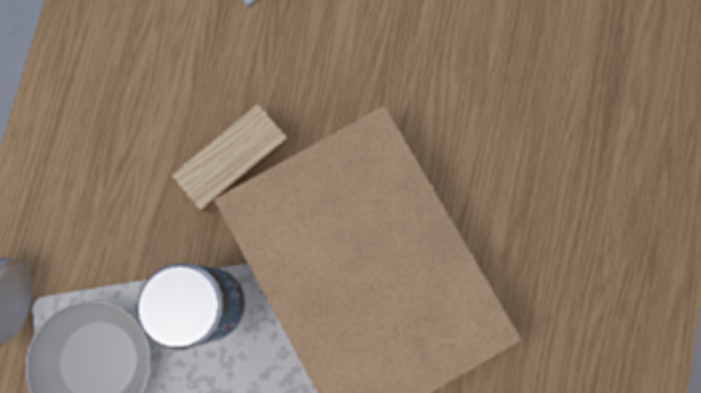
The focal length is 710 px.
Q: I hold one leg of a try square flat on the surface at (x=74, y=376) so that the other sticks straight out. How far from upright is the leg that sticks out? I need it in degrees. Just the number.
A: 1
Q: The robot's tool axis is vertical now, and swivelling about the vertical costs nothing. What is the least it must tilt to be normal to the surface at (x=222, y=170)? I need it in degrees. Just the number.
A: 1
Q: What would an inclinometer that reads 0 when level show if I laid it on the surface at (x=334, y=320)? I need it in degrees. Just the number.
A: 0
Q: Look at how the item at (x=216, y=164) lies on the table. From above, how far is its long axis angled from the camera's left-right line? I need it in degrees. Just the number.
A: 41
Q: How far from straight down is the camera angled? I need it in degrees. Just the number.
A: 8
